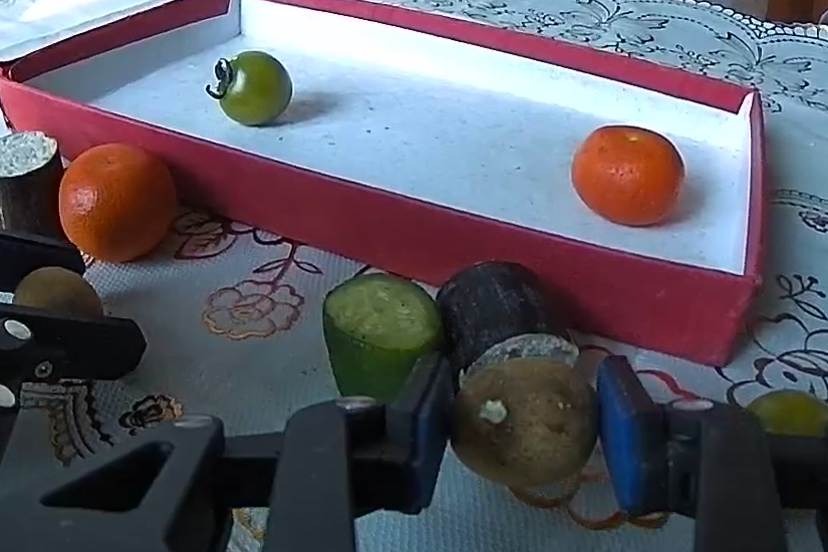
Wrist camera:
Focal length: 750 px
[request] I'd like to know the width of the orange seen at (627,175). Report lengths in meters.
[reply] Roughly 0.043 m.
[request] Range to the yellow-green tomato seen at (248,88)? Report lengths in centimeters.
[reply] Looks like 31.5 cm.
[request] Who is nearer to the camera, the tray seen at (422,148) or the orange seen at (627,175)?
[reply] The orange is in front.
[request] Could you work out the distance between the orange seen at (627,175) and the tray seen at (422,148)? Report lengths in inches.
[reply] Approximately 3.9 in.
